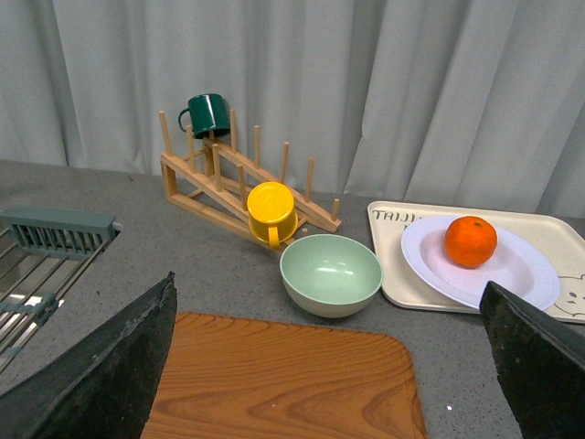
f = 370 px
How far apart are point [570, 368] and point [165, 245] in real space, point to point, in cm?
Somewhere around 59.1 cm.
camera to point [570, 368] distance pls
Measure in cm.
I'd say 7.0 cm.
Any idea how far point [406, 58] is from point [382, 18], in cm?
I get 7.3 cm.
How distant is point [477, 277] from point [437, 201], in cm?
Roughly 22.4 cm in a straight line.
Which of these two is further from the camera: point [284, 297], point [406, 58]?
The more distant is point [406, 58].
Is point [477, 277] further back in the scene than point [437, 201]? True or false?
false
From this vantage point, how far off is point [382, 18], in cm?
Point [382, 18] sits about 58.1 cm away.
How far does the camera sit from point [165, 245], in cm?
Around 60.0 cm.
